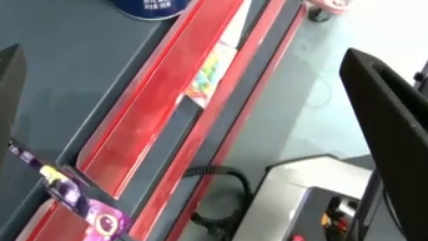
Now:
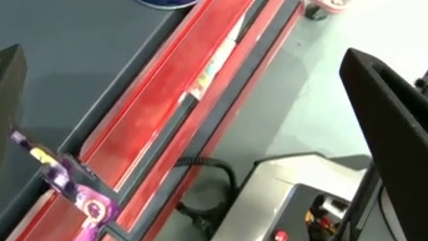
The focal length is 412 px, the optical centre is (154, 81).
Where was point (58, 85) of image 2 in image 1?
[53, 100]
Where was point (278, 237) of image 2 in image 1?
out of view
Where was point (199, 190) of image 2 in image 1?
[212, 199]
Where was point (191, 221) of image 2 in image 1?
[207, 231]
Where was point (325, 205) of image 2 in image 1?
[341, 207]
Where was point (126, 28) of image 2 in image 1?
[116, 41]
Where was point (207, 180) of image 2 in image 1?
[221, 188]
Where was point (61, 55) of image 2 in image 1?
[56, 71]
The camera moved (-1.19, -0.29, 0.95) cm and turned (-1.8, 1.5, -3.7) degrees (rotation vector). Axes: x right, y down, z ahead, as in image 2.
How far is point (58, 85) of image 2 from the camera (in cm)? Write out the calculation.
Same point in image 1: (53, 100)
Lens distortion: small
Corrected for the turn = (53, 100) rotated by (1.8, -1.5, 3.7) degrees = (41, 80)
Shift in x = 41 - 58 = -17 px
Pixels from centre = 41 - 154 = -113 px
Depth = (focal length × move right - pixels from centre × move ahead) / shift = (412 × (-1.19) - (-113) × 0.95) / (-17) = (-490.28 - (-107.35)) / (-17) = -382.93 / (-17) = 22.5 cm
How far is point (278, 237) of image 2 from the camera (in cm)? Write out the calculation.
Same point in image 1: out of view, so can't triangulate
Depth by eye ≈ 88.4 cm
